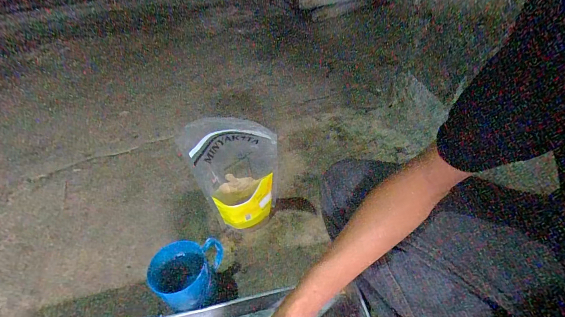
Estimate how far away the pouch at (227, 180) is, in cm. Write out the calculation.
Edges: (230, 117), (230, 228)
Actual size ≈ 19.6 cm
Size in pixels = 228 - 117 = 111 px
Focal length ≈ 300 px
Depth = focal length · actual size / size in pixels = 300 · 19.6 / 111 = 53.0 cm
